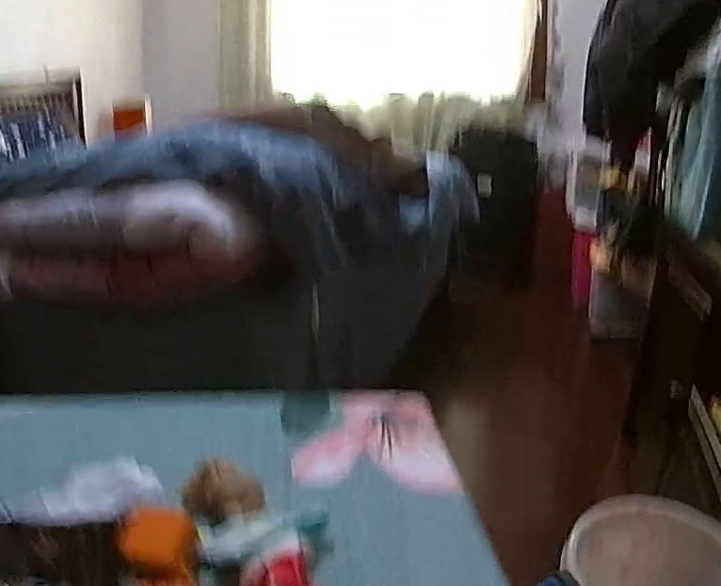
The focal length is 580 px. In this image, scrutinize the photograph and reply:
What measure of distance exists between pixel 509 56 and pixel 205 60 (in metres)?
1.78

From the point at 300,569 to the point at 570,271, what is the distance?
9.105ft

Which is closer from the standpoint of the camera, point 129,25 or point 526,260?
point 526,260

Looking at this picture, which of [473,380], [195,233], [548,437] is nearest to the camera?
[195,233]

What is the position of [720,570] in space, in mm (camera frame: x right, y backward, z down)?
(389, -469, 262)

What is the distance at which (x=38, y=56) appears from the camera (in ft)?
8.37

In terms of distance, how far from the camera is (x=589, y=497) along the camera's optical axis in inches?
48.94

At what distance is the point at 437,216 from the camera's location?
171.6cm

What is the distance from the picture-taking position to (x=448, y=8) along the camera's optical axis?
287.9 centimetres

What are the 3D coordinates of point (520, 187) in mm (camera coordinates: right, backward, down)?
(793, -2778, -543)

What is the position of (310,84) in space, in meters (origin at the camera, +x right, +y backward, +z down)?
(-0.264, -3.219, -1.230)

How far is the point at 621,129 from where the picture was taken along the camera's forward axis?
159.7 cm

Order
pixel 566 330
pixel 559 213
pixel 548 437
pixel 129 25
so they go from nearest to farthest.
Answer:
1. pixel 548 437
2. pixel 566 330
3. pixel 559 213
4. pixel 129 25

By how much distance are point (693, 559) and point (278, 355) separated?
58.7cm

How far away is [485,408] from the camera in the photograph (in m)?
1.62

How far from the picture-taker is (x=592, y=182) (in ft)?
7.65

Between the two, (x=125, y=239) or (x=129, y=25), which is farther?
(x=129, y=25)

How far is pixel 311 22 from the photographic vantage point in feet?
10.16

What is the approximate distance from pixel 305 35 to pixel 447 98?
88.5 centimetres

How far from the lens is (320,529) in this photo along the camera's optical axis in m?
0.36

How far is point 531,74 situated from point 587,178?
0.85 m

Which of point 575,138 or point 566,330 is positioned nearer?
point 566,330

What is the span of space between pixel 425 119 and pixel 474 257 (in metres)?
0.84
